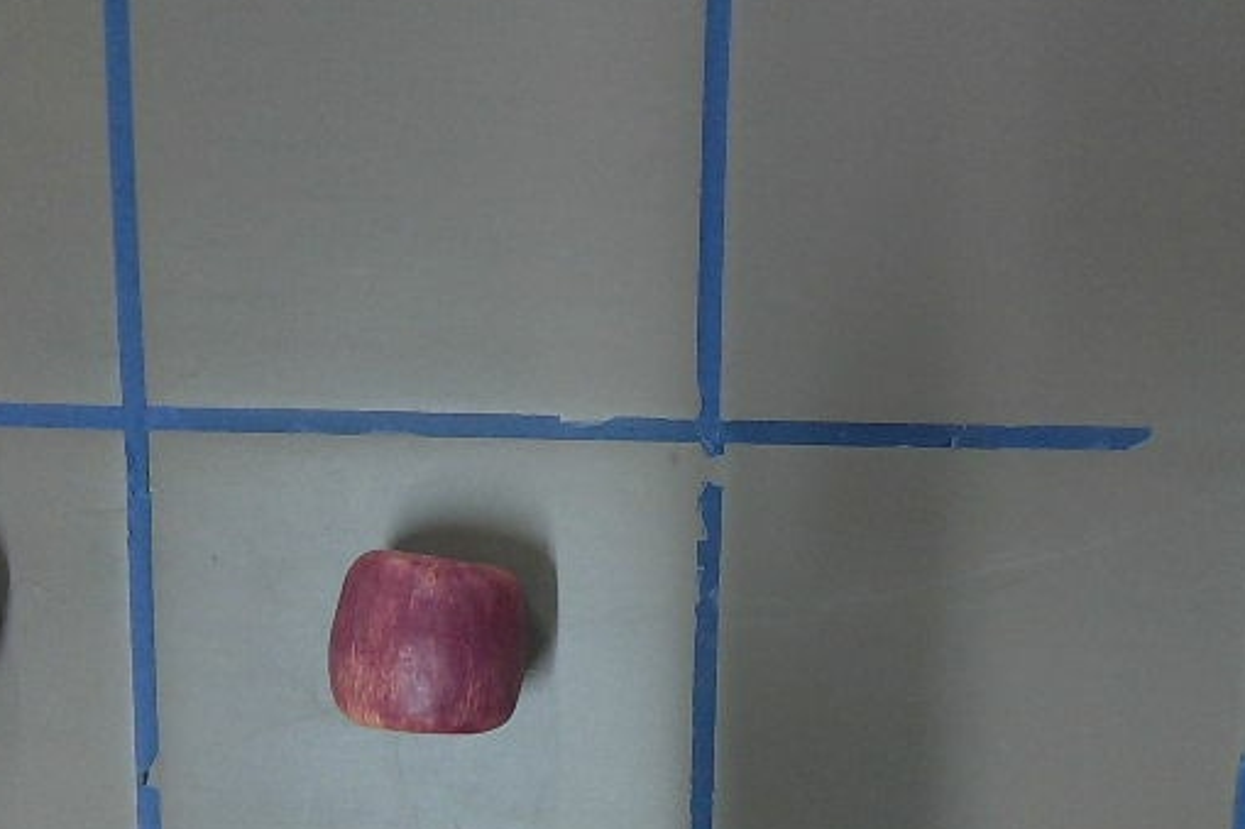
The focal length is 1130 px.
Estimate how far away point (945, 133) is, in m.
0.46
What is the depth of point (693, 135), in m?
0.46
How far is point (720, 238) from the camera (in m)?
0.46
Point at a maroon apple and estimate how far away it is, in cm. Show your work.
Pixel: (431, 629)
Endpoints: (331, 632), (527, 657)
Size in the image = sqrt((527 - 331)**2 + (657 - 632)**2) = 198 px
Actual size ~ 7.6 cm
Depth = focal length * actual size / size in the image = 1130 * 7.6 / 198 = 43.4 cm
